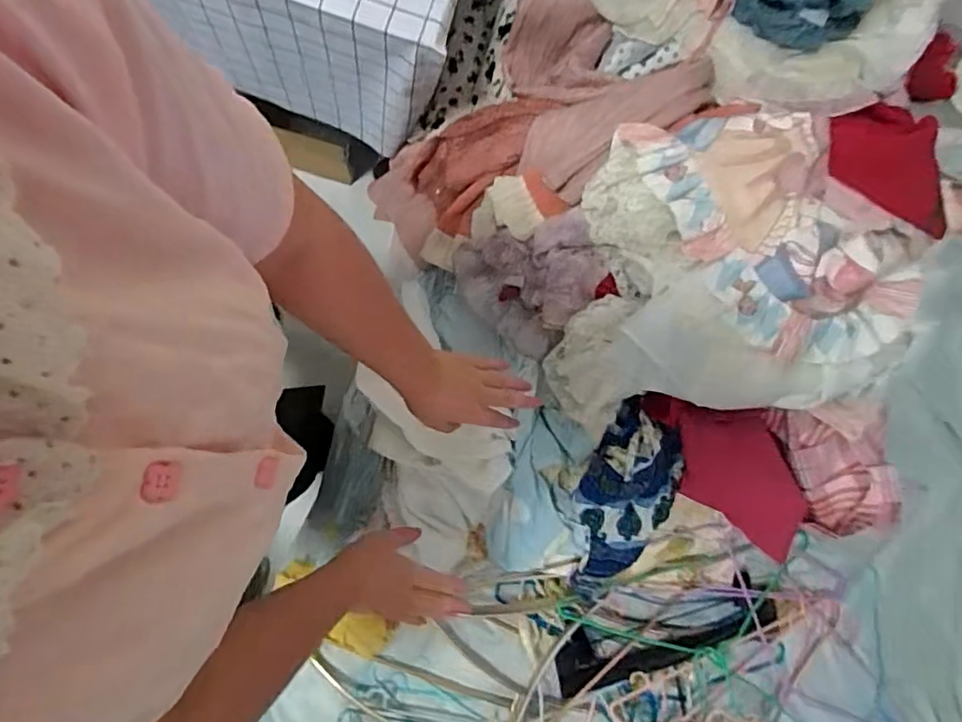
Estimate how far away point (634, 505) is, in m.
0.720
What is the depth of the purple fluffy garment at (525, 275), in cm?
77.5
